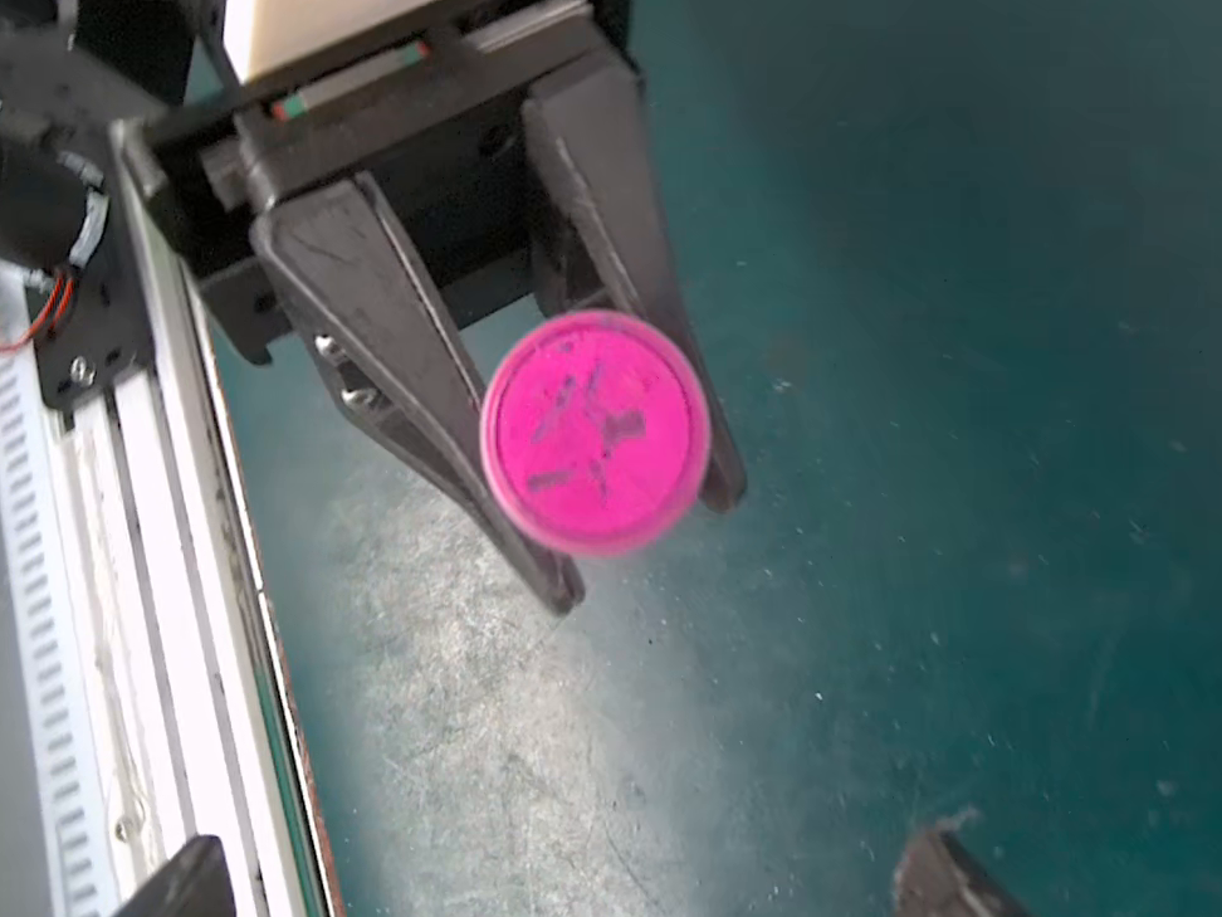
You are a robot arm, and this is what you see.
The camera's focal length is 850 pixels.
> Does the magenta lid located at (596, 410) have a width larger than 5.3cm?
no
